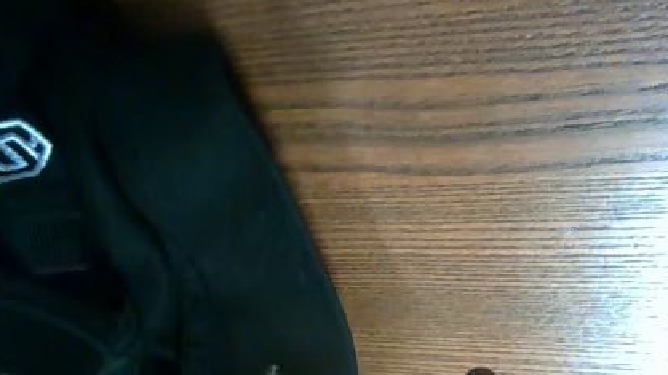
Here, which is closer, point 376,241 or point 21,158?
point 21,158

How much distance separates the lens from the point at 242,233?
166 millimetres

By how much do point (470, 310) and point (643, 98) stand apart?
8.3cm

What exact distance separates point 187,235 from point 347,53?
75mm

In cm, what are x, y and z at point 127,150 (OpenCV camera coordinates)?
(-5.8, -1.0, 15.1)

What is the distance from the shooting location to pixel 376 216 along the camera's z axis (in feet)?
0.537

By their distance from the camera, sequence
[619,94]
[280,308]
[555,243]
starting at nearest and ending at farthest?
[619,94] < [555,243] < [280,308]

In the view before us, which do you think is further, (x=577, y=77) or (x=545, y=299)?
(x=545, y=299)

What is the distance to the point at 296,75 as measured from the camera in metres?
0.152

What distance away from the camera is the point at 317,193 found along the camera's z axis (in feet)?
0.546

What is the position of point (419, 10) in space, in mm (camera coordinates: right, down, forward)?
(22, -46, 134)

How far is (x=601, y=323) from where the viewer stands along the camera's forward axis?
15.6cm

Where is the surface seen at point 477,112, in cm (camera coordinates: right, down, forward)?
(3.9, -2.0, 14.0)

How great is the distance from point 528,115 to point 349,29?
5.4 cm

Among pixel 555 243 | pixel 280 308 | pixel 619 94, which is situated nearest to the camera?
pixel 619 94

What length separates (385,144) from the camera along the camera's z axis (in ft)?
0.500

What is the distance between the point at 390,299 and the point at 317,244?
31 mm

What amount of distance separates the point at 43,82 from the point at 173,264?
64 millimetres

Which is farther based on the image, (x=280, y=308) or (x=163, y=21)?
(x=280, y=308)

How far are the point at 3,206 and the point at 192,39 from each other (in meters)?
0.068

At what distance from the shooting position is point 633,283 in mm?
147

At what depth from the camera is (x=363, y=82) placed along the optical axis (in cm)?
14.7

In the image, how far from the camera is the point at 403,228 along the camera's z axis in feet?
0.534
